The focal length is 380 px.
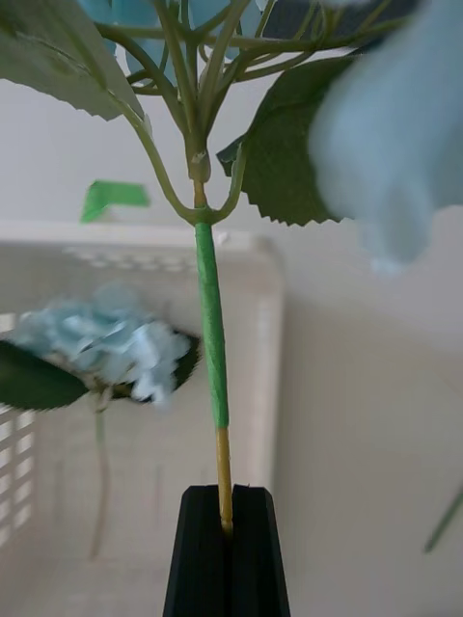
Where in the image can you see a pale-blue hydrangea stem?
(211, 328)

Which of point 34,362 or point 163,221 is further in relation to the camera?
point 163,221

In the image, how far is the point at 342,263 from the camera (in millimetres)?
423

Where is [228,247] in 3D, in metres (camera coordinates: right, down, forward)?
(-0.001, -0.049, 0.300)

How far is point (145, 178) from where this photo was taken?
41.0 cm

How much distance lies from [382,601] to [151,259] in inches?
18.54

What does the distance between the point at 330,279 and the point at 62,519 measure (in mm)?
394

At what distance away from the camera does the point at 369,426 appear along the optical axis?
43.1 cm

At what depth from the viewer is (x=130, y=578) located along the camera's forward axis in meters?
0.39

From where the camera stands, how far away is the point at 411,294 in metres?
0.43

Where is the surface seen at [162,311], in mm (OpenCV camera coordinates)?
(-72, 3, 406)

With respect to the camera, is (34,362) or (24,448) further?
(24,448)

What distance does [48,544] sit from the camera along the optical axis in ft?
1.32

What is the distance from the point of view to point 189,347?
15.50 inches

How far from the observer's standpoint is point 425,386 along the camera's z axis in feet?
1.42

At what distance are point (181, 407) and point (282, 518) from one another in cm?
17.5

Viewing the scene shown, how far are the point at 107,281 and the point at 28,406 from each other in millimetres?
151

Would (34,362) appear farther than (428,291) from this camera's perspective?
No
